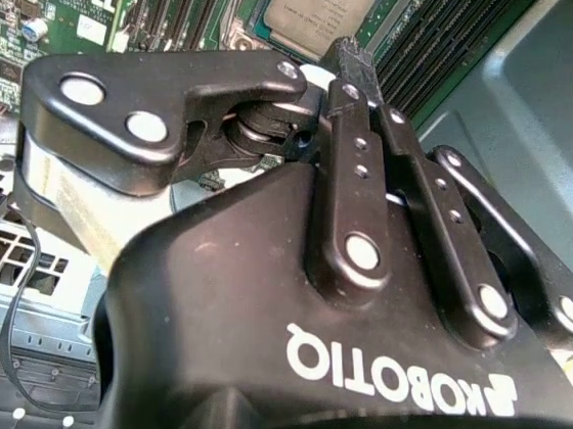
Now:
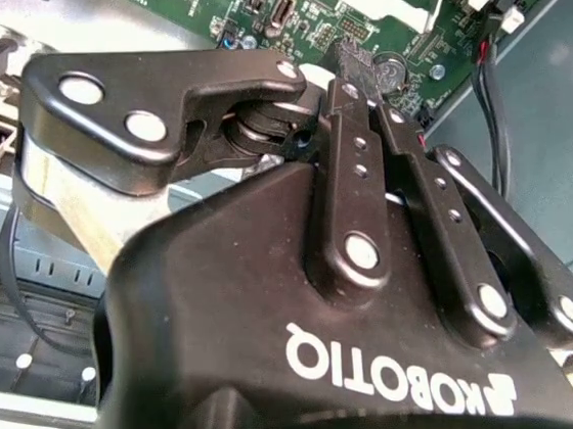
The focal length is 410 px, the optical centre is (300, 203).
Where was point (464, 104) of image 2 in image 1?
hidden
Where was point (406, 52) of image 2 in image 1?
hidden
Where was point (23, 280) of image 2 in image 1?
[17, 348]
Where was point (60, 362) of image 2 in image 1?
[46, 414]
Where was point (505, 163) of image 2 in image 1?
hidden
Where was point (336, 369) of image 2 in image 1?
on the gripper
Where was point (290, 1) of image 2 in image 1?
hidden
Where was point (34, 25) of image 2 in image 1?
hidden
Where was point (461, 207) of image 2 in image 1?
on the gripper
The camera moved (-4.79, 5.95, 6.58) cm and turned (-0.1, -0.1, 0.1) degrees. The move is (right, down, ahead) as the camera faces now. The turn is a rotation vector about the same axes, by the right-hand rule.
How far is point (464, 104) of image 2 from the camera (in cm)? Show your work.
In image 1: hidden, so can't triangulate
Depth by eye ≈ 21.9 cm
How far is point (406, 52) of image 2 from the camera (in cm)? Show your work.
In image 1: hidden, so can't triangulate
Depth by eye ≈ 21.1 cm
